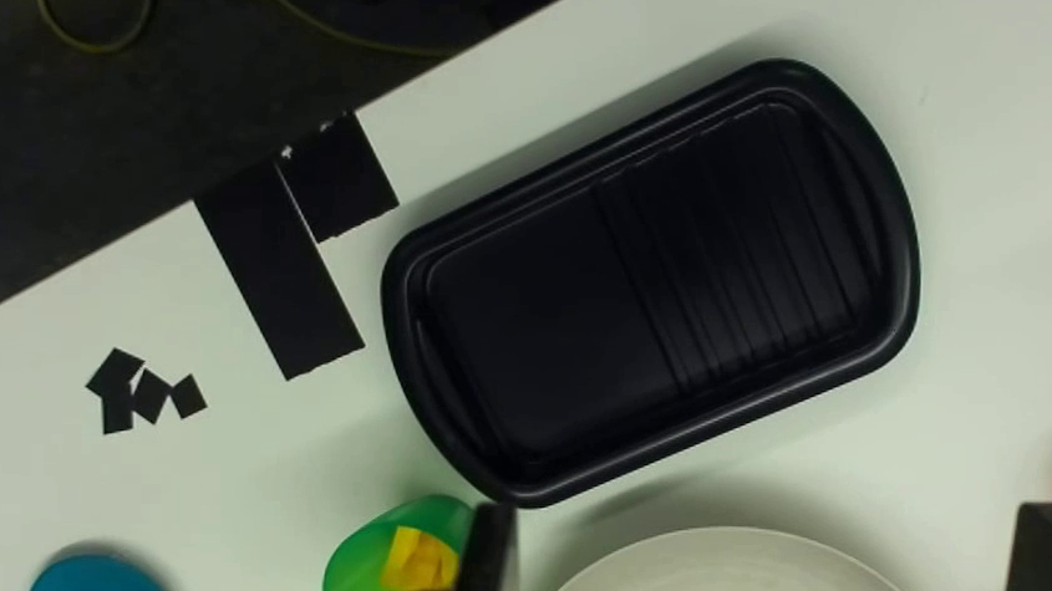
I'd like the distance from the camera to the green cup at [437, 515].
That's 18.0 inches.
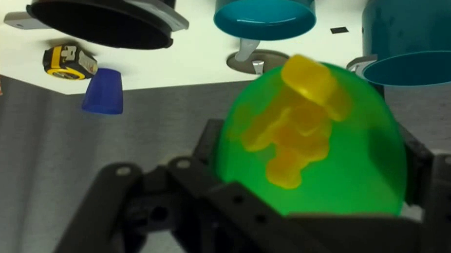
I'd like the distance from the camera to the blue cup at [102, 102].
That's 23.3 inches.
